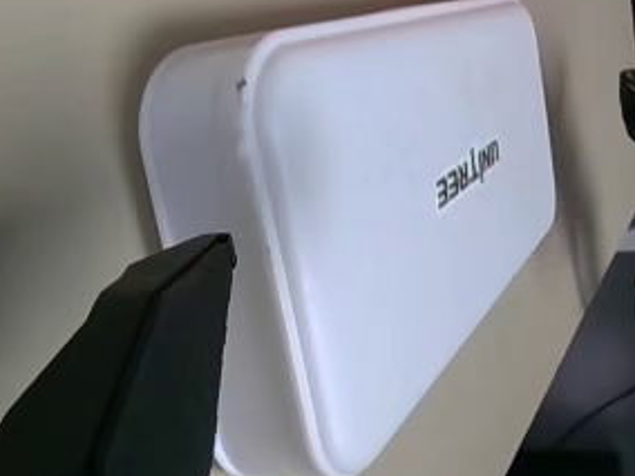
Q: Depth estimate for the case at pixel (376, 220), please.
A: 19cm, roughly.
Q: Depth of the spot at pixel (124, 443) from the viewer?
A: 9cm or so.
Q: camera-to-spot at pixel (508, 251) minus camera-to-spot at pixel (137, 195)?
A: 10cm more distance.
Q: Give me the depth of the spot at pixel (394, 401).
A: Roughly 20cm from the viewpoint.
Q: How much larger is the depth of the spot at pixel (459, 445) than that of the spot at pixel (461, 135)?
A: Roughly 8cm.
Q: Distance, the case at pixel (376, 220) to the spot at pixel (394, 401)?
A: Somewhere around 4cm.
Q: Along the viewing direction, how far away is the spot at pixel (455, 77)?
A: Close to 23cm.
